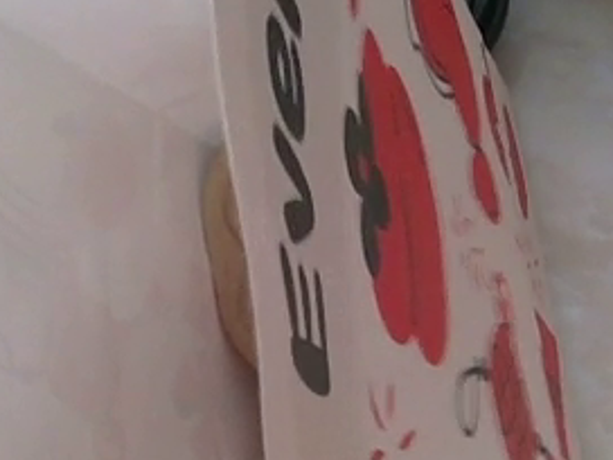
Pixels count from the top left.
Along the camera's viewing axis, the spot at pixel [535, 48] is 349 millimetres out.
In this image, the depth of the spot at pixel [580, 181] is roughly 332 millimetres.
Checking the spot at pixel [535, 149] against the spot at pixel [57, 458], the farther from the camera turns out to be the spot at pixel [535, 149].
The camera sees the spot at pixel [37, 359] at a depth of 250 millimetres.
The distance of the spot at pixel [57, 458] from the spot at pixel [560, 231] is about 196 millimetres.
